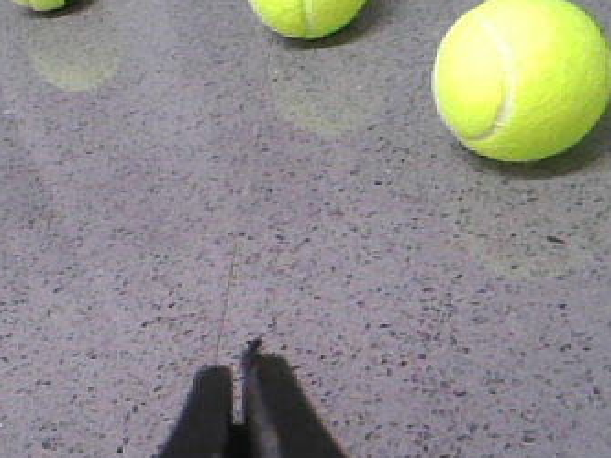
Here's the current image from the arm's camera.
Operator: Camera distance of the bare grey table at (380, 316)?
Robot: Approx. 323 millimeters.
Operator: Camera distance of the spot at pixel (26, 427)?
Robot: Approx. 314 millimeters.
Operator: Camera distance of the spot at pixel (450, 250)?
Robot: Approx. 342 millimeters.
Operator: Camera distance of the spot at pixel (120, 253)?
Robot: Approx. 378 millimeters.
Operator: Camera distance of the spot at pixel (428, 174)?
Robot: Approx. 378 millimeters.
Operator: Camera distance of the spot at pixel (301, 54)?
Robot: Approx. 479 millimeters.
